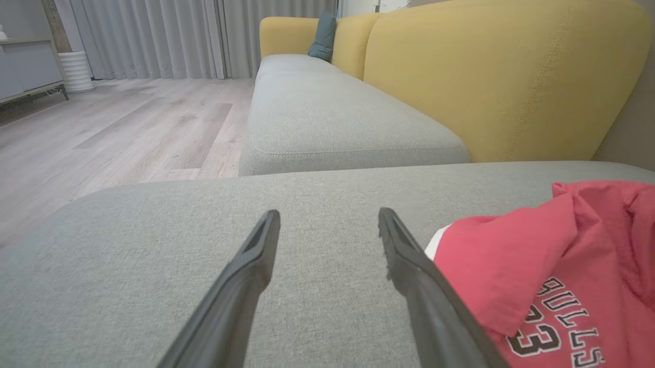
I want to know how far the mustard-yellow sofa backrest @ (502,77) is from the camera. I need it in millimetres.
564
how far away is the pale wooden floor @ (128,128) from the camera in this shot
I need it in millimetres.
1561
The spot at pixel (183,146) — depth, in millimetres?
1346
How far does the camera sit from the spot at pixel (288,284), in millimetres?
196
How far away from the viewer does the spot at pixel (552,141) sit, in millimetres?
562
